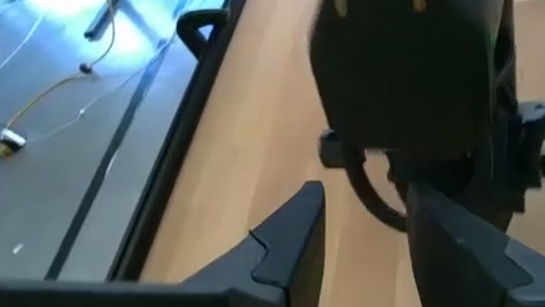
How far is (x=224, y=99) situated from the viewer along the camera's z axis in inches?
19.71

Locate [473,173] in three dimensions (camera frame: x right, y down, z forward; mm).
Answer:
(83, 8, 169)

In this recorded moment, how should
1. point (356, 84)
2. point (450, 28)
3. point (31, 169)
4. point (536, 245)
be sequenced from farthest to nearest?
point (31, 169) → point (536, 245) → point (356, 84) → point (450, 28)

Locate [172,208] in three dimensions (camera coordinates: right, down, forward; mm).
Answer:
(-99, 55, 448)

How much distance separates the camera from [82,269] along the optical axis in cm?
167.1

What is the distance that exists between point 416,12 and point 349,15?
0.069 ft

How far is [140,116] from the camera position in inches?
79.40

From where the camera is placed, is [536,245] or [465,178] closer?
[465,178]

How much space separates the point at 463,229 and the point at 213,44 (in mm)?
508

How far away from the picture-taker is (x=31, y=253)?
1.843m

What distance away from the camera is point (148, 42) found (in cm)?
236.1

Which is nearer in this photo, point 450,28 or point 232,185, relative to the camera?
point 450,28

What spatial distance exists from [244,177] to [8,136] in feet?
7.453

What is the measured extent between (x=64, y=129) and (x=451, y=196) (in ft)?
7.683

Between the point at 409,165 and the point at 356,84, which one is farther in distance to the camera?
the point at 409,165

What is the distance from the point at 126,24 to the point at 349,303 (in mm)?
2597

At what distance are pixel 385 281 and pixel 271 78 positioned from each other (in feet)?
0.867

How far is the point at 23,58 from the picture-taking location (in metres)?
2.917

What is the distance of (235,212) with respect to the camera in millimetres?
409

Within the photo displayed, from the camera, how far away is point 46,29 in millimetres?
3036

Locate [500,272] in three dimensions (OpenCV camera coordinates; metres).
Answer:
(0.033, 0.017, 0.059)

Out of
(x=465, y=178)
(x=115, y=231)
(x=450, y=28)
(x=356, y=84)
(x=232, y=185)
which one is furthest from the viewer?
(x=115, y=231)

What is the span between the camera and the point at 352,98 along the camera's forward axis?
14.7 centimetres
